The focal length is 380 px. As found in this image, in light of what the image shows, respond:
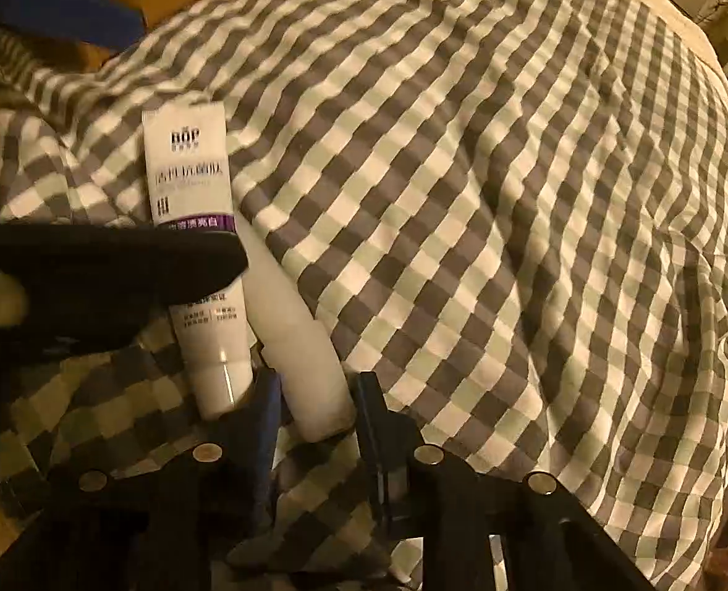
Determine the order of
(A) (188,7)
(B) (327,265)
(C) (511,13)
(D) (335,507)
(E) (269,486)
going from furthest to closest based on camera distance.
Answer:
1. (C) (511,13)
2. (A) (188,7)
3. (B) (327,265)
4. (D) (335,507)
5. (E) (269,486)

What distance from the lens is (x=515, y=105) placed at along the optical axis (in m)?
0.159

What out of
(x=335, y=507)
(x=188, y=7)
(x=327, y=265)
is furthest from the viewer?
(x=188, y=7)

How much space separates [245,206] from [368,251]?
0.154ft

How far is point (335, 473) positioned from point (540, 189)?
13.7 cm

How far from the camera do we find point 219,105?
4.95 inches

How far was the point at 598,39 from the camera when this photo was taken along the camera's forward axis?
0.631 feet

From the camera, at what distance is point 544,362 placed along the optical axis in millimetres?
125

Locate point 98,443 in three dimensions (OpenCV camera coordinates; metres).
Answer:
(-0.091, 0.053, 0.102)

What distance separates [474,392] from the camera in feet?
0.394

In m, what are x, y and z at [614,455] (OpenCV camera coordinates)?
(0.095, 0.059, 0.110)

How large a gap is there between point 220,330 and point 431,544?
0.082m

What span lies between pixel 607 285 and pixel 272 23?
0.670 ft

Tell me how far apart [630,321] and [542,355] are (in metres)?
0.052

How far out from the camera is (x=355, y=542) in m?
0.099

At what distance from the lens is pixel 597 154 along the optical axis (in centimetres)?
16.5

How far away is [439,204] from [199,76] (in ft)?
0.416

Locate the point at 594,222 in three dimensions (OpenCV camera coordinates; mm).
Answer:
(109, -32, 152)

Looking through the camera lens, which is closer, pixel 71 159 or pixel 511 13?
pixel 71 159

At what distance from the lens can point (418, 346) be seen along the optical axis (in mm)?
123

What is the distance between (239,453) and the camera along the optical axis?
0.077 m

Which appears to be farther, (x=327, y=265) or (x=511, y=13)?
(x=511, y=13)

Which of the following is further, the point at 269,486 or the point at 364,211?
the point at 364,211
